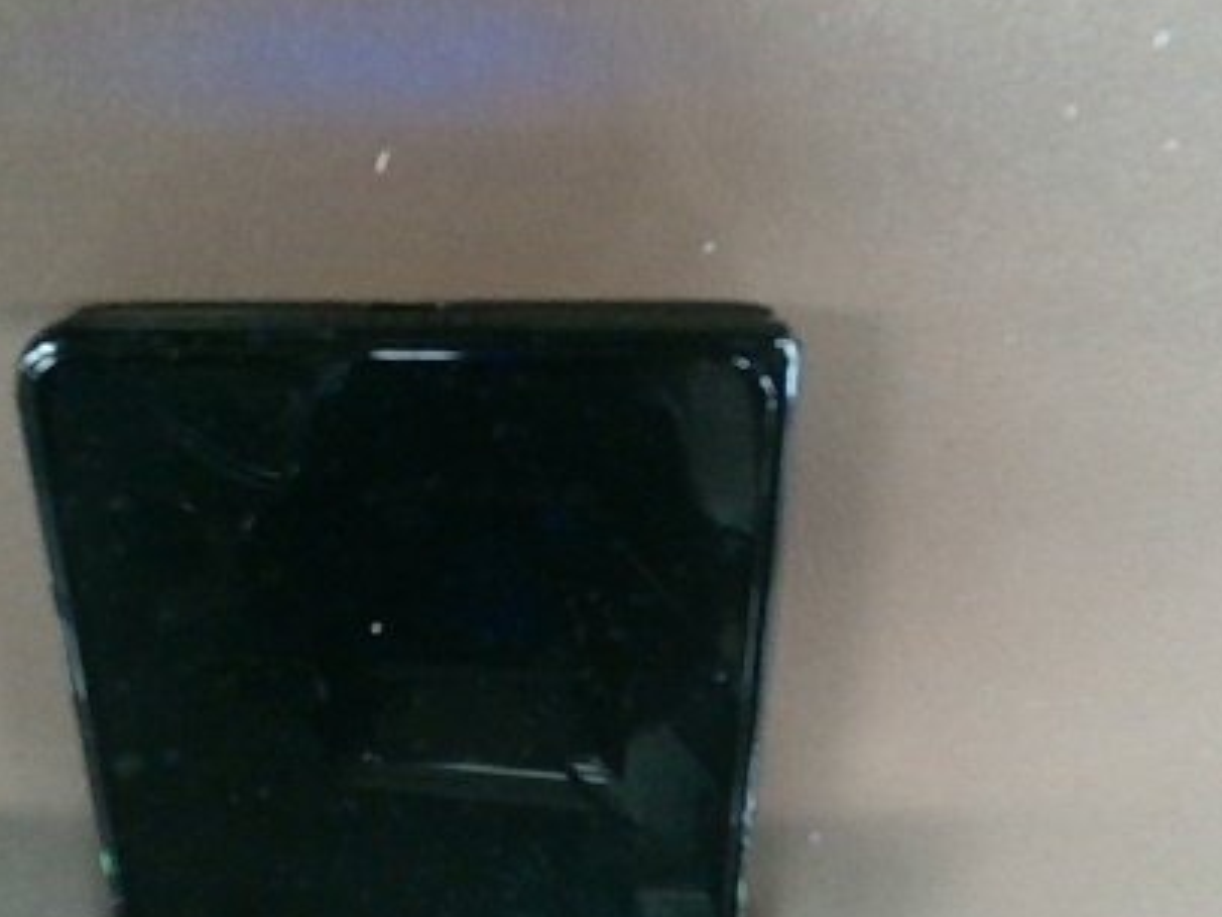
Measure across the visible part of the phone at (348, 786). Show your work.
Physical size ~ 6.9 cm
Edge pixels: (95, 786), (748, 786)
Size in pixels = 748 - 95 = 653 px
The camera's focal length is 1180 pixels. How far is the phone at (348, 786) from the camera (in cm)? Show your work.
Distance = focal length * physical size / size in pixels = 1180 * 6.9 / 653 = 12.5 cm
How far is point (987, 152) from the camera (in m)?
0.105
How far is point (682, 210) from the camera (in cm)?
10.8
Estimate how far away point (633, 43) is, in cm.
10.2
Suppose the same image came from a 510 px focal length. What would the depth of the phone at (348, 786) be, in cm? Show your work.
Distance = focal length * physical size / size in pixels = 510 * 6.9 / 653 = 5.4 cm
